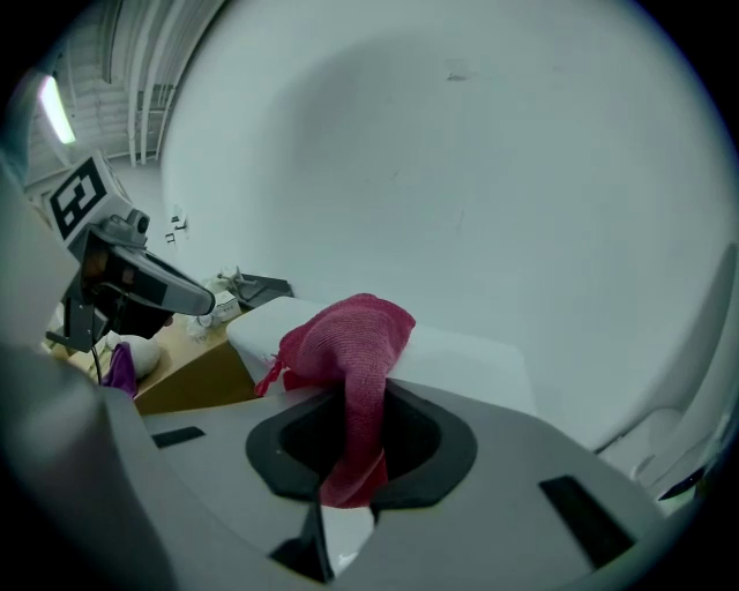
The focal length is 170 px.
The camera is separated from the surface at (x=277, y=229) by 40.1 cm.
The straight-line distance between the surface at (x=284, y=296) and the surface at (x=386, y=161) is 40.7 cm.
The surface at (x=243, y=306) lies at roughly 43.8 cm from the camera.
